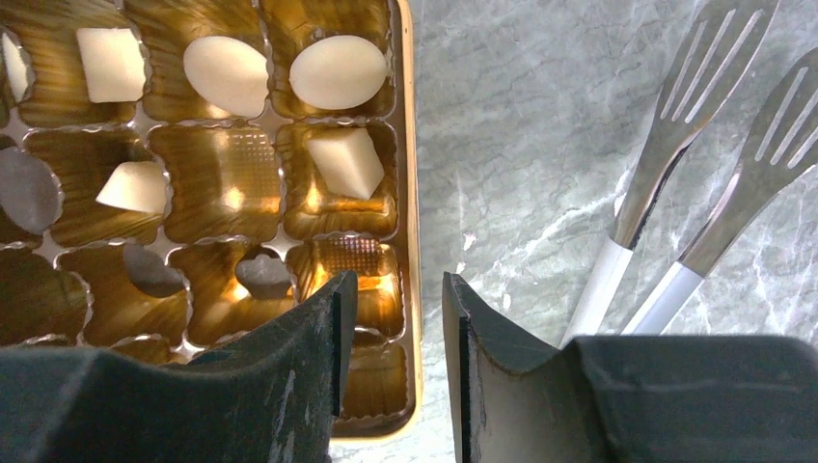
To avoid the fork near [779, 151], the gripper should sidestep left.
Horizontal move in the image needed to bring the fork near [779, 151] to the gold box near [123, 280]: left.
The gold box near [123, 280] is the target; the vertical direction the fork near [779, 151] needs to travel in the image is down.
